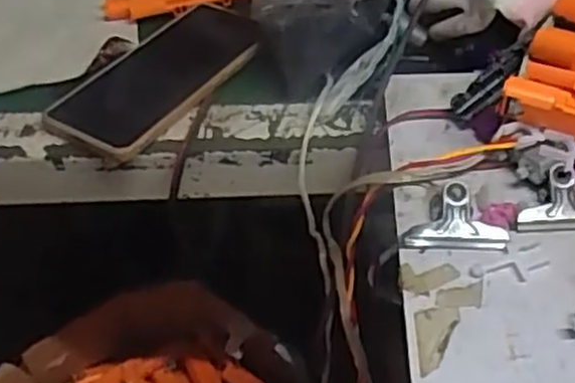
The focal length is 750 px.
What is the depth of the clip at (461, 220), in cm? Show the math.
Edge pixels: (400, 240), (509, 240)
Actual size ≈ 5.9 cm
Size in pixels = 509 - 400 = 109 px
Distance from the camera = focal length · actual size / size in pixels = 750 · 5.9 / 109 = 40.6 cm
